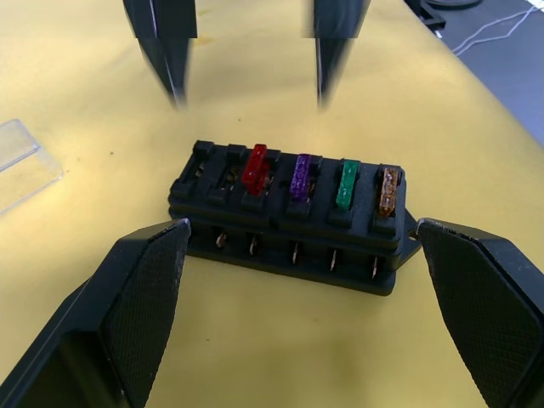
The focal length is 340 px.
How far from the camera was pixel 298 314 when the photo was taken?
5.36 inches

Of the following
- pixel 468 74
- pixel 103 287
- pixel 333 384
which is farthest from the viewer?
pixel 468 74

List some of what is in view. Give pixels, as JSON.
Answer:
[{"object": "clear cover", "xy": [21, 161]}]

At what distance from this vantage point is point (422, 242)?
3.91 inches

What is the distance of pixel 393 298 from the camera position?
137mm

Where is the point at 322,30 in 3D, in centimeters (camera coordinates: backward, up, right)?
(-10.1, 5.3, 1.6)

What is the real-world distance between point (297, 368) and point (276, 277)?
0.039m

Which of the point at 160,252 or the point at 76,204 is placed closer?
the point at 160,252

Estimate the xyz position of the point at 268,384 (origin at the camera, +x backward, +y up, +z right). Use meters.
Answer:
(-0.119, -0.065, -0.001)

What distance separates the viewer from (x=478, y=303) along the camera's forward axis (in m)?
0.072

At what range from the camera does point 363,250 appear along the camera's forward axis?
0.129m

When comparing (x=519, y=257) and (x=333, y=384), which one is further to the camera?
(x=333, y=384)

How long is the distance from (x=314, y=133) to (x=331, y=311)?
4.13 inches

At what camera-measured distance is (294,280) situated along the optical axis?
0.481 ft

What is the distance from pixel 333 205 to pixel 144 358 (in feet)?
0.293

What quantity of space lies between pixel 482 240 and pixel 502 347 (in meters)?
0.022

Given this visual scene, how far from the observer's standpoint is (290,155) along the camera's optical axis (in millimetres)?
154

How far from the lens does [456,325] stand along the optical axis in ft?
0.266
